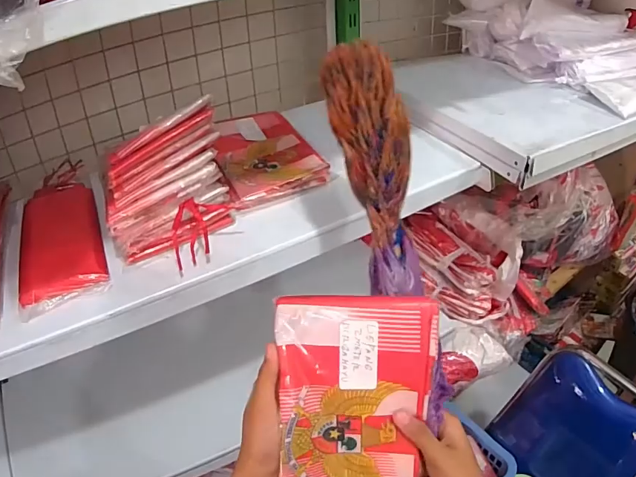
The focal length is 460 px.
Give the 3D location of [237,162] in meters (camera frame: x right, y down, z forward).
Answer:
(-0.111, -0.105, 0.621)

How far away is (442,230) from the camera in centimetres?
103.4

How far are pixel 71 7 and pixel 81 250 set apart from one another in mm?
316

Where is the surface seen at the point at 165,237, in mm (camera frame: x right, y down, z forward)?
(-164, 1, 474)

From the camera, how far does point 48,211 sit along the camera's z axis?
1.819ft

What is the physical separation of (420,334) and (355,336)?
5.4 cm

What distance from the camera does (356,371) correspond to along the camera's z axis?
379mm

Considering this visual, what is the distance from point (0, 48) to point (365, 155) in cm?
30.0

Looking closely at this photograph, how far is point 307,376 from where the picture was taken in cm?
38.4

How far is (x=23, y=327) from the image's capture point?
41.3 centimetres

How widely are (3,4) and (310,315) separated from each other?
0.331 meters

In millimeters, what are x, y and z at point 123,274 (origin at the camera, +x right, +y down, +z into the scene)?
(-219, 43, 481)

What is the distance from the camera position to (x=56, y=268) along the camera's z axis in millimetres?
471

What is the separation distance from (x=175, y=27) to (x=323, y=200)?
37.6cm

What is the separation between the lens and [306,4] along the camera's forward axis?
0.801 meters

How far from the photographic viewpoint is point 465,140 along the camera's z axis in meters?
0.663

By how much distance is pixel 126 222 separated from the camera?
0.475m
